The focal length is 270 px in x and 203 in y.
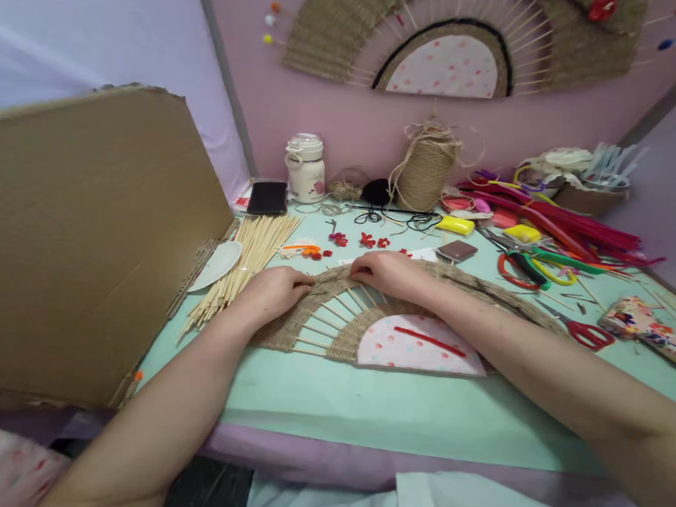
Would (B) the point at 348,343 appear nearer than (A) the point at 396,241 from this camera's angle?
Yes

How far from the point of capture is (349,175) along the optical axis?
2.062 ft

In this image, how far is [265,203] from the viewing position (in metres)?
0.78

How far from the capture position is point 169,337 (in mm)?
338

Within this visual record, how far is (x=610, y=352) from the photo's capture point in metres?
0.35

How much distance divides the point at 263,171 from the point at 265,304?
0.51 metres

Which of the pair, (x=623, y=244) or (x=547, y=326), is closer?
(x=547, y=326)

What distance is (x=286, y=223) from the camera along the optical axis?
1.784 ft

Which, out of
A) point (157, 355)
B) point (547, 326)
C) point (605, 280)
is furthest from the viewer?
point (605, 280)

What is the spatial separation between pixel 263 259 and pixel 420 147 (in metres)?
0.39

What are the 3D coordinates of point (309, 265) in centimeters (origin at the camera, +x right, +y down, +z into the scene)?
(-4.9, 2.7, 45.6)

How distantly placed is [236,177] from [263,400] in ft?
1.78

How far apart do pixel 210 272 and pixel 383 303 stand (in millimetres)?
279

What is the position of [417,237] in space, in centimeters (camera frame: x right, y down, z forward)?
(15.4, -4.1, 52.2)

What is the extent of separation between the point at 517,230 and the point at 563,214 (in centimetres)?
8.1

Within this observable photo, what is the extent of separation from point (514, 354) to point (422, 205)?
1.425 ft

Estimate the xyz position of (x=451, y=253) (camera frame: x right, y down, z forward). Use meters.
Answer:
(0.196, -0.001, 0.465)

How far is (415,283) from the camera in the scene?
32.4 centimetres

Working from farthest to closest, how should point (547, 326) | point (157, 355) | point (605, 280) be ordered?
point (605, 280) → point (547, 326) → point (157, 355)

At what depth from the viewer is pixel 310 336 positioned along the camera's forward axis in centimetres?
34.5

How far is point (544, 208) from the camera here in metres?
0.52

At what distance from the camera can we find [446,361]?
1.018 ft

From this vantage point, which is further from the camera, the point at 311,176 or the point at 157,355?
the point at 311,176
